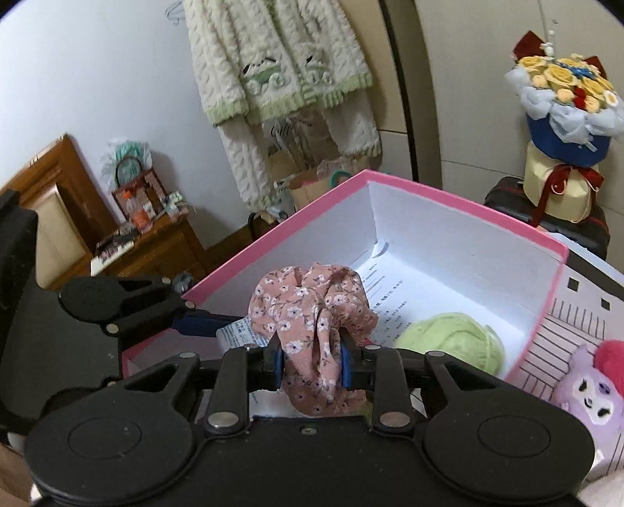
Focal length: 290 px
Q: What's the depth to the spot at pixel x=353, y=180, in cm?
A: approximately 27.1 cm
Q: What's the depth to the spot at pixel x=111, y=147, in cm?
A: approximately 98.3 cm
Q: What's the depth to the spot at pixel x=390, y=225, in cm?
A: approximately 29.8 cm
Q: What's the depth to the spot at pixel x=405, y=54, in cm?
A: approximately 74.8 cm
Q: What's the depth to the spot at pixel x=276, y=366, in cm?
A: approximately 9.6 cm
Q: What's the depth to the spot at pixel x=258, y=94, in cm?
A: approximately 72.8 cm
